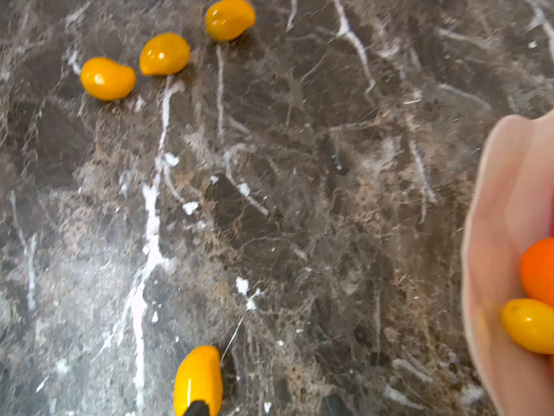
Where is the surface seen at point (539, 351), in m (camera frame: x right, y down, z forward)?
(0.133, 0.069, 0.161)

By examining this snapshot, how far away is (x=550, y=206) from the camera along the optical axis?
20.3cm

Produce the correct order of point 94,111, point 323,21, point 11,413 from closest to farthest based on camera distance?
point 11,413
point 94,111
point 323,21

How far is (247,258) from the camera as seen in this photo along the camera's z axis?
0.21m

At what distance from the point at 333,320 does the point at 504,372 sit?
0.09m

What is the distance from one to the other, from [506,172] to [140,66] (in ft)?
0.83

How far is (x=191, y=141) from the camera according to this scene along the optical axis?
0.779 feet

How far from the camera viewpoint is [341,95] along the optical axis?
25.6 cm

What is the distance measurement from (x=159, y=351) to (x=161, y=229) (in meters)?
0.07

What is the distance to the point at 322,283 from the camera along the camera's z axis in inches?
7.98

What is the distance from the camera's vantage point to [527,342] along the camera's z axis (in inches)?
6.35

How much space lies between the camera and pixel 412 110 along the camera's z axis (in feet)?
0.83

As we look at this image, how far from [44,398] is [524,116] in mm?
376

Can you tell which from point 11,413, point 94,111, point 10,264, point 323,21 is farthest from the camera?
point 323,21

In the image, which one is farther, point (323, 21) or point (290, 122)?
point (323, 21)

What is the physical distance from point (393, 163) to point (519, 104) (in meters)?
0.11

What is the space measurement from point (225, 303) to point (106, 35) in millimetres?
234

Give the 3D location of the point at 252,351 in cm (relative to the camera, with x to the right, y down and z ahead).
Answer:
(-1.5, 8.2, 18.7)

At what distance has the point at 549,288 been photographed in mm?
173

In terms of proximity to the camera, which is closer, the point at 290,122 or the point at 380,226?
the point at 380,226

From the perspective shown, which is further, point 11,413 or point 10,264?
point 10,264

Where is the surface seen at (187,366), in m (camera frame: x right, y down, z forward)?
(-0.049, 0.082, 0.166)

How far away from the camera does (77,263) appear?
203 millimetres
